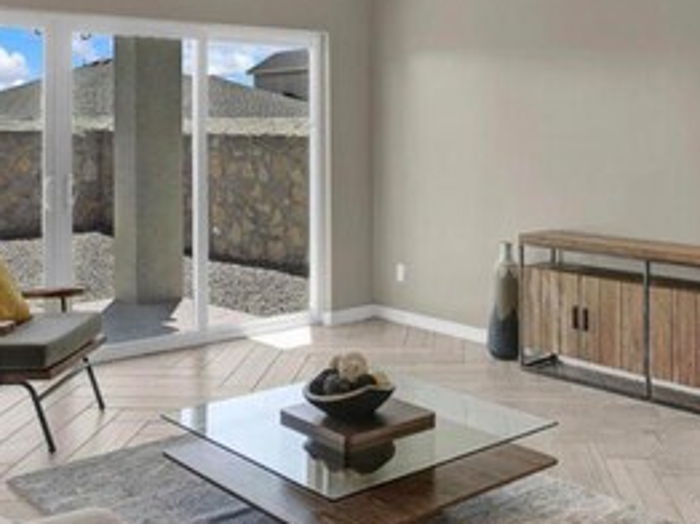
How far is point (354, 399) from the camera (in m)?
3.00
